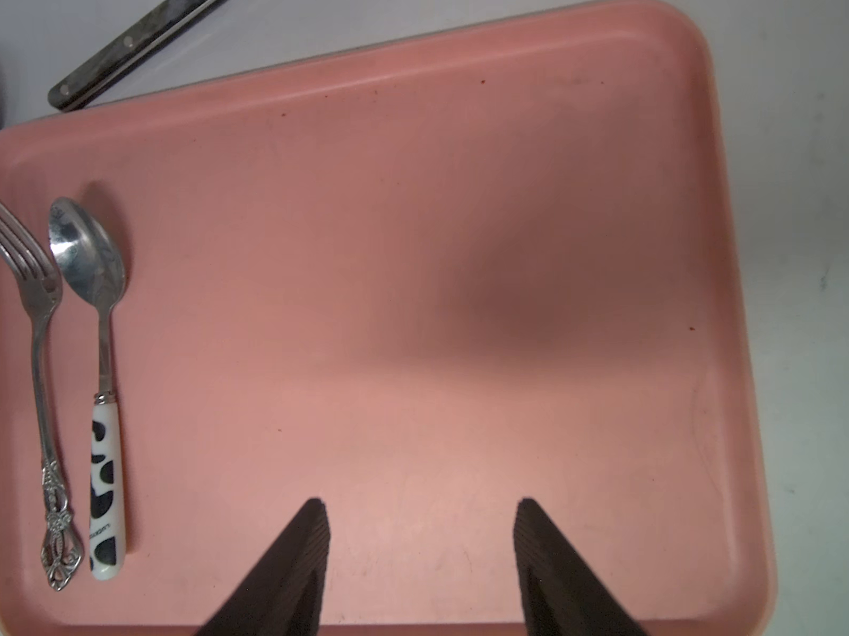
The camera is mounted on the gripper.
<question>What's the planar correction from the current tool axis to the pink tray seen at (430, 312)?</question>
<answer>right: 0.5 cm, up: 1.0 cm</answer>
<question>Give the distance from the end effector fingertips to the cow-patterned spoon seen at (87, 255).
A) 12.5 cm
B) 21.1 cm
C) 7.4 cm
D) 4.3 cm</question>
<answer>B) 21.1 cm</answer>
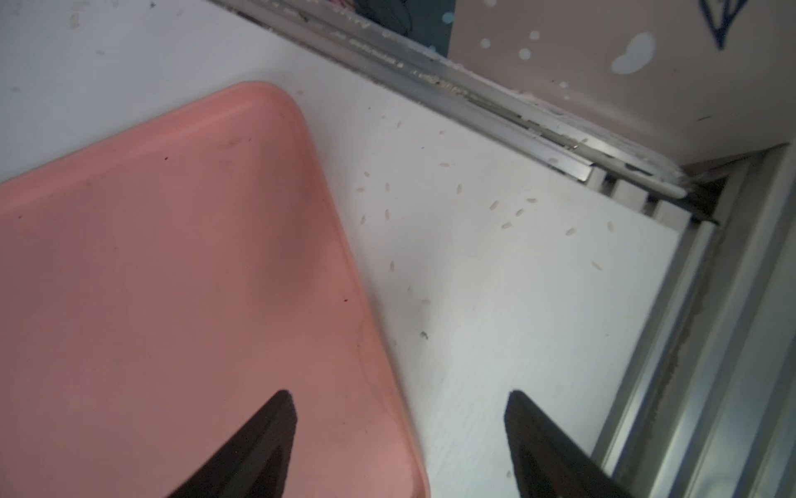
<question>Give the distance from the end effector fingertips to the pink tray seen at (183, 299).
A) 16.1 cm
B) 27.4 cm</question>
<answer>A) 16.1 cm</answer>
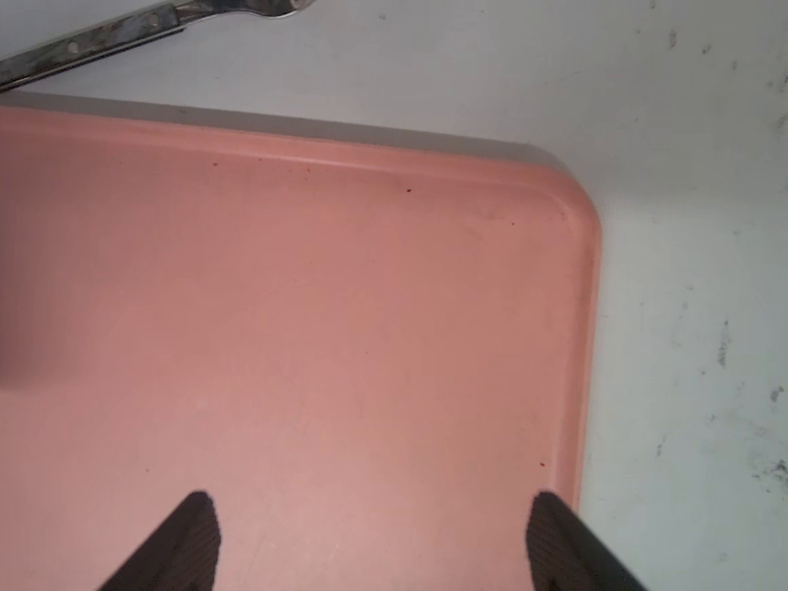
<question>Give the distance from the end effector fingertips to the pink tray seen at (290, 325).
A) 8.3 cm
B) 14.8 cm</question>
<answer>B) 14.8 cm</answer>
